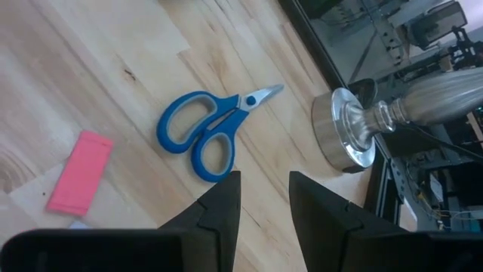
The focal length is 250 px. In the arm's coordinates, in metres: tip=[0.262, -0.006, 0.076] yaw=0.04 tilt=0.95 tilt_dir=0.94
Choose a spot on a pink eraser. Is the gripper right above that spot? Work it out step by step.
Pink eraser: at (79, 173)
Spot straight below the gripper: (168, 195)
Offset right in the image ≈ -0.059 m
Offset up in the image ≈ 0.009 m
Image right, in the arm's axes = (cos(yaw), sin(yaw)) = (cos(0.04), sin(0.04)) = (0.999, 0.040)
Image up, in the arm's axes = (-sin(yaw), cos(yaw)) = (-0.040, 0.999)
Move = offset right * image right + offset up * image up = -0.059 * (0.999, 0.040) + 0.009 * (-0.040, 0.999) = (-0.059, 0.007) m
Goal = tip + move = (0.262, -0.006) + (-0.059, 0.007) = (0.203, 0.001) m
Length of the move = sqrt((-0.059)^2 + 0.007^2) = 0.059 m
Lined up (within 0.02 m)? 0.059 >= 0.02, so no
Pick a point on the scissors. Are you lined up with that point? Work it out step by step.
Scissors: at (207, 132)
Spot straight below the gripper: (168, 195)
Offset right in the image ≈ 0.026 m
Offset up in the image ≈ 0.054 m
Image right, in the arm's axes = (cos(yaw), sin(yaw)) = (cos(0.04), sin(0.04)) = (0.999, 0.040)
Image up, in the arm's axes = (-sin(yaw), cos(yaw)) = (-0.040, 0.999)
Move = offset right * image right + offset up * image up = 0.026 * (0.999, 0.040) + 0.054 * (-0.040, 0.999) = (0.024, 0.055) m
Goal = tip + move = (0.262, -0.006) + (0.024, 0.055) = (0.286, 0.049) m
Length of the move = sqrt(0.024^2 + 0.055^2) = 0.060 m
Lined up (within 0.02 m)? 0.060 >= 0.02, so no
